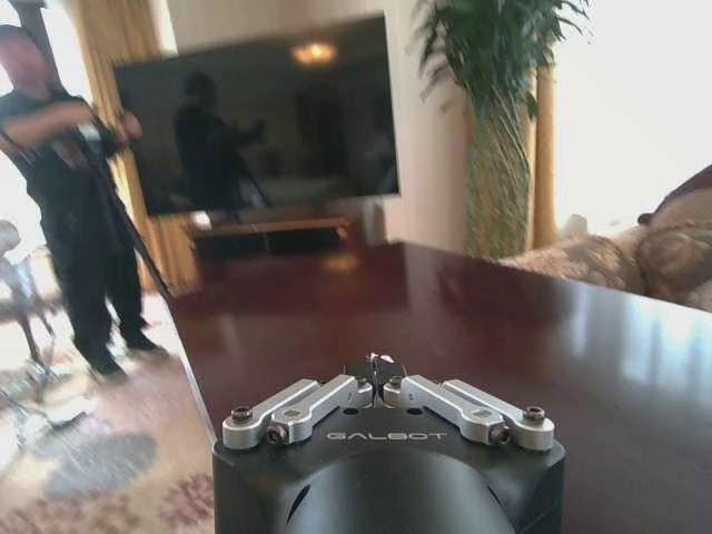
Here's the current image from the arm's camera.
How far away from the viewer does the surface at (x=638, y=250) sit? ~139 centimetres
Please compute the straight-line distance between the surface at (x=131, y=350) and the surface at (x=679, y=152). ~293 centimetres
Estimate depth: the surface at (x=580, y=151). ~240 centimetres
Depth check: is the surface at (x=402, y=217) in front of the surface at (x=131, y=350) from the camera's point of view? no
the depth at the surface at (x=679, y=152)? ~196 centimetres
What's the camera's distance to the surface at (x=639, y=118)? ~208 centimetres
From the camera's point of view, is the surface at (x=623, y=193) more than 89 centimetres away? yes
